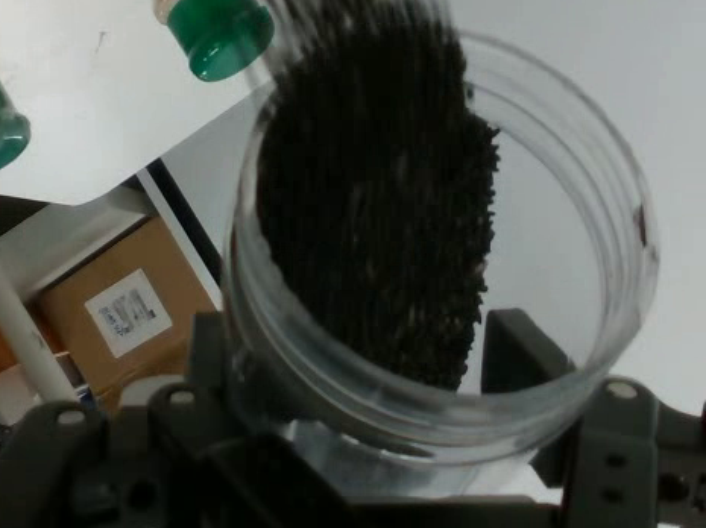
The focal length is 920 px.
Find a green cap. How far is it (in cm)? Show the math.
Position in the image: (217, 22)
Edge pixels: (185, 51), (257, 3)
Size in pixels = √((257 − 185)² + (51 − 3)²) = 87 px
Actual size ≈ 3.1 cm
Distance from the camera = focal length × actual size ÷ size in pixels = 920 × 3.1 ÷ 87 = 32.8 cm
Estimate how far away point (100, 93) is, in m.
0.59
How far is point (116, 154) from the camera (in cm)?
71.0
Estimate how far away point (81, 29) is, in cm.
49.5
